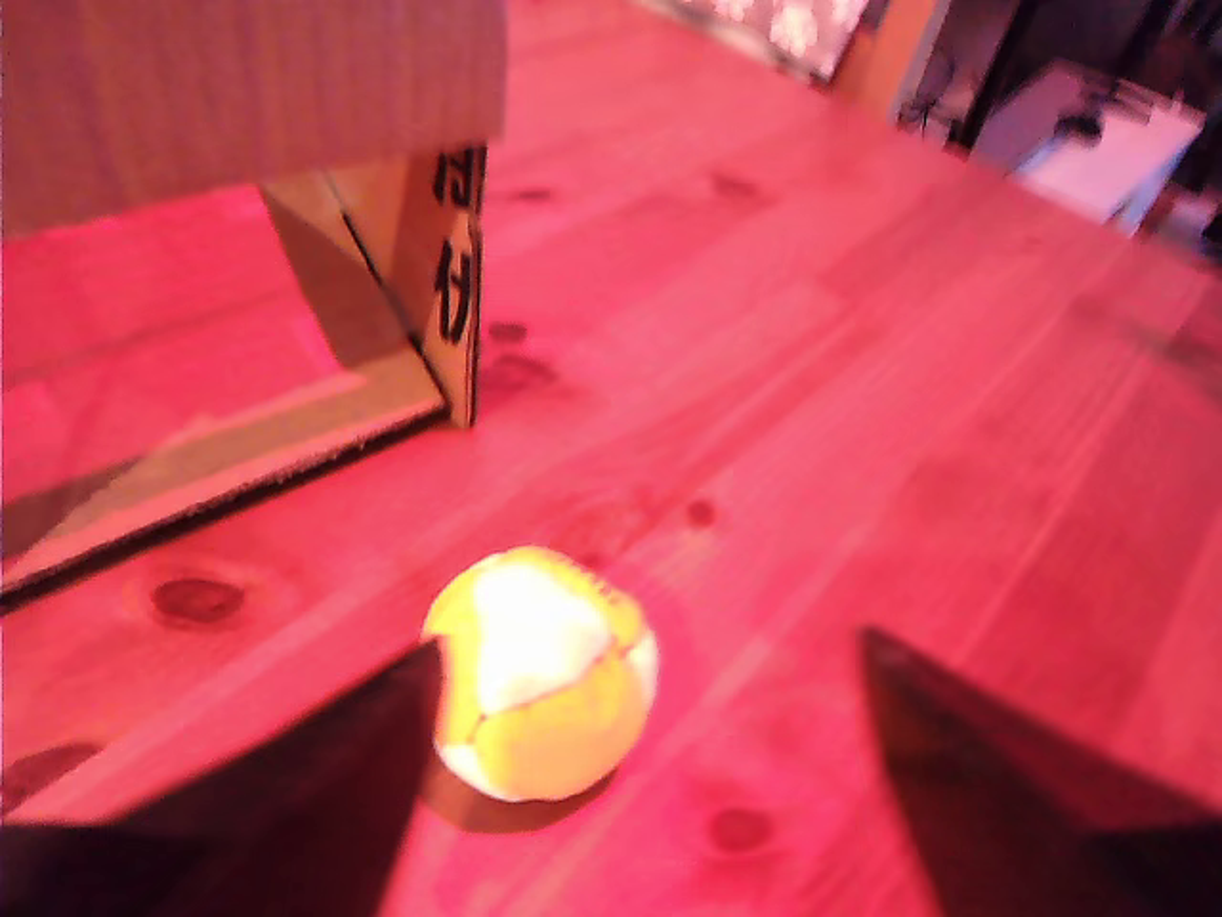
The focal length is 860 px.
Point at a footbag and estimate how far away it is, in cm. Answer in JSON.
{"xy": [539, 669], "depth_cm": 18.7}
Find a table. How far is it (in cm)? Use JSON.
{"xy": [917, 423], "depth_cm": 33.0}
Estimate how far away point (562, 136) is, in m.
0.455
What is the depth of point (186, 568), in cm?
23.9
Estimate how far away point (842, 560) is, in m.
0.276
